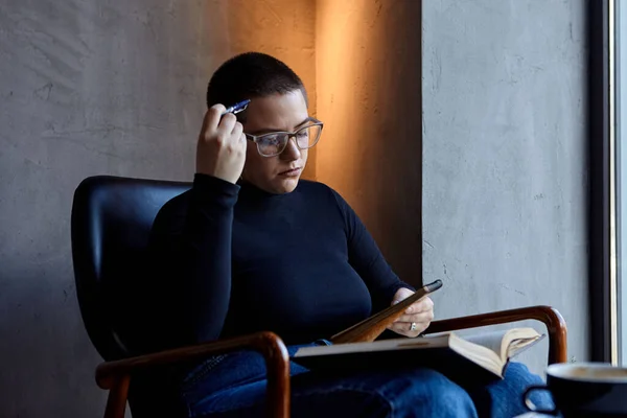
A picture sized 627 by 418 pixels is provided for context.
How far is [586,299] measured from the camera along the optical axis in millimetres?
2033

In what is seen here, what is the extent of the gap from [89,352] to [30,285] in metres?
0.24

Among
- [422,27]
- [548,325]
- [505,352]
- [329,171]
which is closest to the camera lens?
[505,352]

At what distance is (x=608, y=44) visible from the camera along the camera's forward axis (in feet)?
6.59

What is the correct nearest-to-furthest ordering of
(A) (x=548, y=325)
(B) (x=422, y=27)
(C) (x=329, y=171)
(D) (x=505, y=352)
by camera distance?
1. (D) (x=505, y=352)
2. (A) (x=548, y=325)
3. (B) (x=422, y=27)
4. (C) (x=329, y=171)

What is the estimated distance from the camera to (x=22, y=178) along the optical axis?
1796 millimetres

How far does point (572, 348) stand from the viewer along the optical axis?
6.58 feet

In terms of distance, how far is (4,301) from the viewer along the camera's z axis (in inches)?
69.7

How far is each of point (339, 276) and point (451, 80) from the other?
71 cm

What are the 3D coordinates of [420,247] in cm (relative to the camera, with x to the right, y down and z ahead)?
(27, 10, 177)

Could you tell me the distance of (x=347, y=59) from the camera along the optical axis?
215 cm

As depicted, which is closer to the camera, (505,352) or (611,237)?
(505,352)

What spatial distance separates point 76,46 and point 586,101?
1.43 metres

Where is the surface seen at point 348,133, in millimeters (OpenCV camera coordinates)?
(106, -229, 2146)

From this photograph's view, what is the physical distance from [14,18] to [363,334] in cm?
126

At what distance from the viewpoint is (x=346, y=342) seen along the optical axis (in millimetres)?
1151

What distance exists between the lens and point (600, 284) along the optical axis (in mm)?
2020

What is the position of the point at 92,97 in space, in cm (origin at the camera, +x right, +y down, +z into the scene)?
(-59, -30, 189)

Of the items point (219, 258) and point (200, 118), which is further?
point (200, 118)

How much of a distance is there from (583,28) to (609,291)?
2.47 feet

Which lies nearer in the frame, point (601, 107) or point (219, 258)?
point (219, 258)

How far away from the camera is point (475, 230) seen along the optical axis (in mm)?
1840

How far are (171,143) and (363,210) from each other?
1.90 ft
